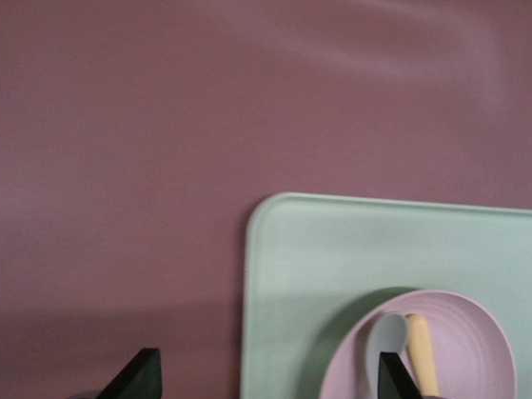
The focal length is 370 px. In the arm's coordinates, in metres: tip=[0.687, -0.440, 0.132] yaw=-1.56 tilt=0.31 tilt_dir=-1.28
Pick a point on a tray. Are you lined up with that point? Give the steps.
Tray: pixel (326, 256)
Where the gripper would land: (231, 311)
Offset right in the picture ~ 0.081 m
Offset up in the picture ~ 0.041 m
Picture right, in the arm's axes = (cos(yaw), sin(yaw)) = (cos(-1.56), sin(-1.56)) = (0.011, -1.000)
Picture up, in the arm's axes = (-sin(yaw), cos(yaw)) = (1.000, 0.011)
Move = offset right * picture right + offset up * picture up = 0.081 * (0.011, -1.000) + 0.041 * (1.000, 0.011) = (0.042, -0.081) m
New position = tip + move = (0.687, -0.440) + (0.042, -0.081) = (0.729, -0.521) m
Distance to move = sqrt(0.042**2 + (-0.081)**2) = 0.091 m
Lined up (within 0.02 m)? 0.091 >= 0.02, so no
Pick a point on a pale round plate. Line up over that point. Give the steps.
Pale round plate: pixel (473, 354)
Where the gripper would land: (231, 311)
Offset right in the picture ~ 0.226 m
Offset up in the picture ~ -0.056 m
Picture right, in the arm's axes = (cos(yaw), sin(yaw)) = (cos(-1.56), sin(-1.56)) = (0.011, -1.000)
Picture up, in the arm's axes = (-sin(yaw), cos(yaw)) = (1.000, 0.011)
Move = offset right * picture right + offset up * picture up = 0.226 * (0.011, -1.000) + (-0.056) * (1.000, 0.011) = (-0.054, -0.227) m
New position = tip + move = (0.687, -0.440) + (-0.054, -0.227) = (0.633, -0.667) m
Distance to move = sqrt((-0.054)**2 + (-0.227)**2) = 0.233 m
Lined up before moving (within 0.02 m)? 0.233 >= 0.02, so no
